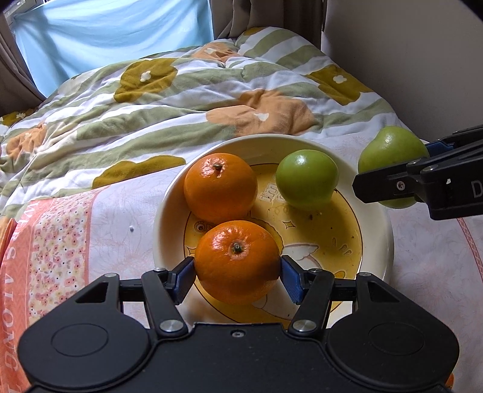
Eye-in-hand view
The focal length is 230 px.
The horizontal direction the green apple must move in the image to reach the cream bowl at (382, 242) is right.
Left/right direction to push the pink patterned cloth at (60, 230) to the cream bowl at (382, 242): right.
the on-screen vertical direction for getting the green apple to the cream bowl at (382, 242) is down
